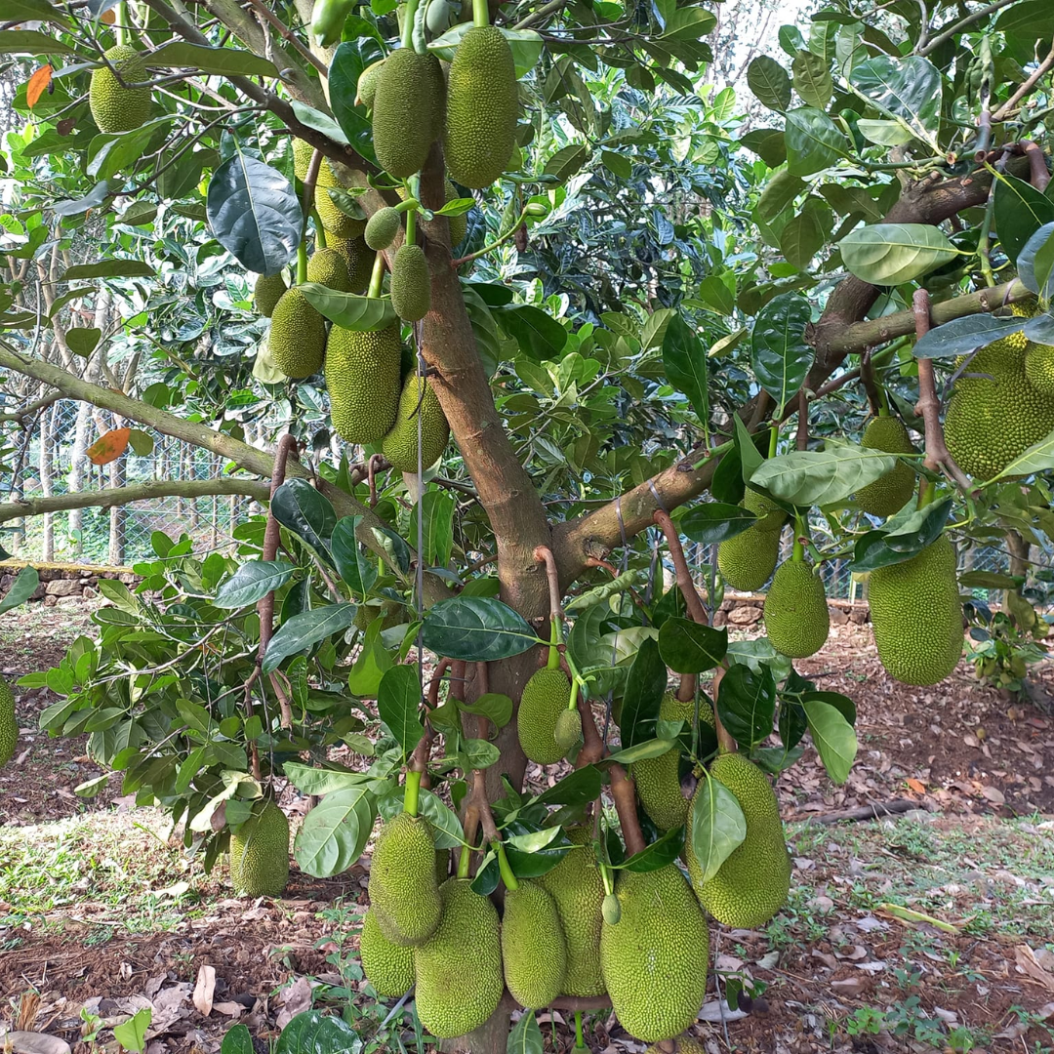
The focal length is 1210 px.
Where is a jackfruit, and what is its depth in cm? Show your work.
Location: (655, 955)
Edges: (655, 871), (655, 1041)
Span in pixels = 1041 − 871 = 170 px
Physical span ≈ 35.0 cm
Depth = focal length × physical span / span in pixels = 1210 × 35.0 / 170 = 249.1 cm
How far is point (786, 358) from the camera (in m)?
2.590
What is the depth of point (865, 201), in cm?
268.9
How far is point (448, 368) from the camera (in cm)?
273.1
